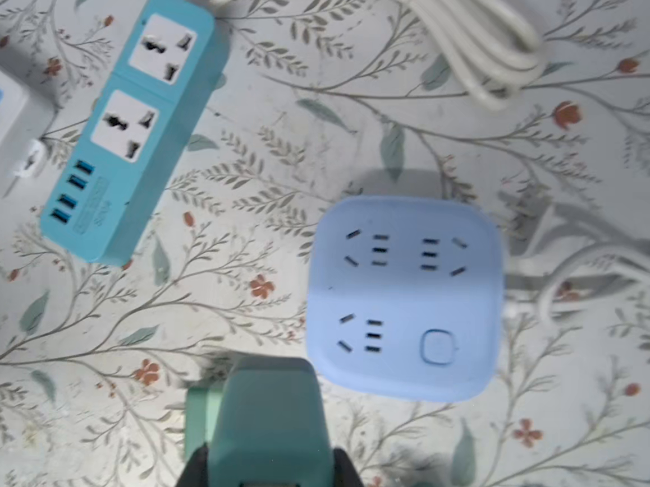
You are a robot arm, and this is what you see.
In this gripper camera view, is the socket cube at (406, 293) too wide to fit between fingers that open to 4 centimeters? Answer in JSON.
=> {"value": true}
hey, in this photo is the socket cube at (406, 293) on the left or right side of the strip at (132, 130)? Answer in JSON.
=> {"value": "right"}
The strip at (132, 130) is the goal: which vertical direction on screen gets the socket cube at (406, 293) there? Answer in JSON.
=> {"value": "up"}
